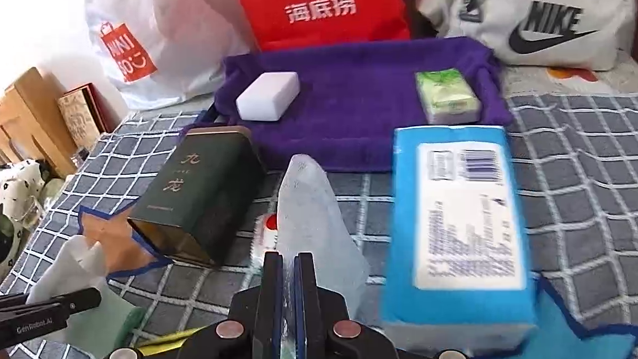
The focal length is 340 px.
Question: To reach the small green tissue pack in this image, which way should the white Miniso plastic bag @ x=159, y=40 go vertically?
Answer: down

Question: To bring the white Miniso plastic bag @ x=159, y=40 to the small green tissue pack, should the robot move it toward the left or the right side of the image?
Answer: right

Question: The purple cloth @ x=358, y=92 stays where it is. Does the white Miniso plastic bag @ x=159, y=40 need to be moved left or right to reach it?
Answer: right

Question: Pretend the robot grabs the small green tissue pack and brings it to the white foam block @ x=273, y=92. Does the gripper carry it left or right in the frame?
Answer: left

Question: Does the white foam block @ x=273, y=92 have a width smaller than 4 cm?
Answer: no

